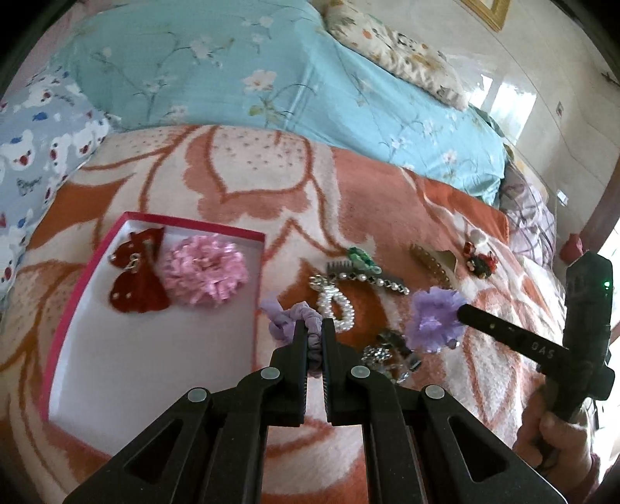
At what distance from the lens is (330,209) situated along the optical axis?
0.440 metres

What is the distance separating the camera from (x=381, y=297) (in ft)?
1.130

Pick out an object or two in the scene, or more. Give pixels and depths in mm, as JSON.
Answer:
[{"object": "orange-and-cream blanket", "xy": [271, 186], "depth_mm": 407}]

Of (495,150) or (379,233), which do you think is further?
(495,150)

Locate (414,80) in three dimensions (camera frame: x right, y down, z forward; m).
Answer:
(0.255, -0.469, 0.431)

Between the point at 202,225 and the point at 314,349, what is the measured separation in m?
0.246

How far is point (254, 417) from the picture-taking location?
58mm

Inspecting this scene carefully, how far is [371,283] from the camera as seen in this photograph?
35.9 cm

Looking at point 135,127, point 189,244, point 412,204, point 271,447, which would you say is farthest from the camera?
point 412,204

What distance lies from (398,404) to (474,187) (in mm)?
886

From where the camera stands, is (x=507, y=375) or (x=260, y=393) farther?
(x=507, y=375)

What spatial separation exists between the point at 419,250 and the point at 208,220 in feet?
1.164

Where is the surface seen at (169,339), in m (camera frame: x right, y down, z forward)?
(-0.145, 0.073, 0.201)

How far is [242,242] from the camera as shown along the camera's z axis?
306 mm

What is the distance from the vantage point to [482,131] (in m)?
0.586

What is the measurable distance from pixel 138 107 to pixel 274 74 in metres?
0.293

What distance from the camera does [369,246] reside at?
411mm

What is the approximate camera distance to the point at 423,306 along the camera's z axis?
0.220m
